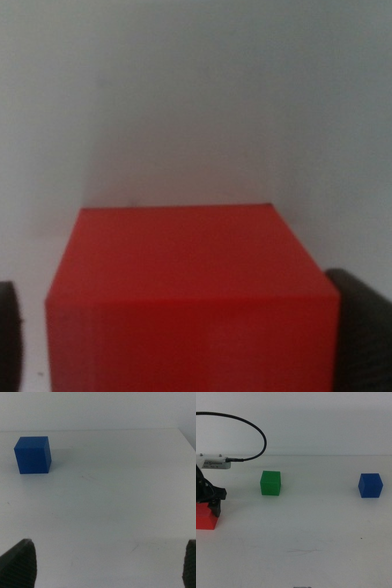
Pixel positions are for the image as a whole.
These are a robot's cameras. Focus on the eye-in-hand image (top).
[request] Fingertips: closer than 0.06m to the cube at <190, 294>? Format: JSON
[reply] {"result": true}
